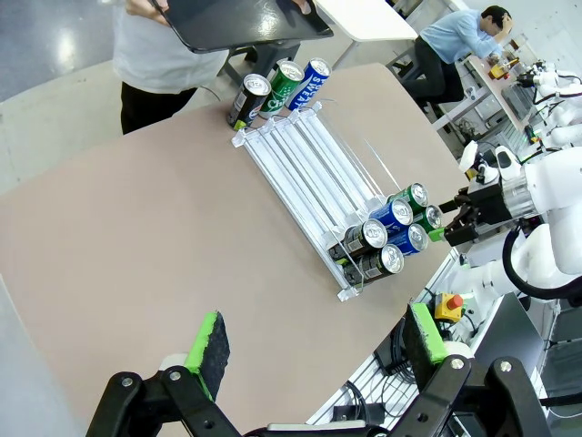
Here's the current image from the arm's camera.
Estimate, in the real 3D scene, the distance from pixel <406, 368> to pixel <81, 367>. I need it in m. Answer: 0.744 meters
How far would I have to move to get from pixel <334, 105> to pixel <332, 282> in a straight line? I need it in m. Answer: 0.455 meters
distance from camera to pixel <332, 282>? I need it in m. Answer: 0.619 meters
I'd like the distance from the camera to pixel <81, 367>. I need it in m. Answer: 0.376 meters
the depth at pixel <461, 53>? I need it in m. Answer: 2.084 meters
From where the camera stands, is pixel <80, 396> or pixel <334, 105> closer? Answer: pixel <80, 396>
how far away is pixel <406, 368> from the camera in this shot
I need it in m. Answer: 0.771 meters
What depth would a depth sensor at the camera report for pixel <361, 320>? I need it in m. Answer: 0.619 meters
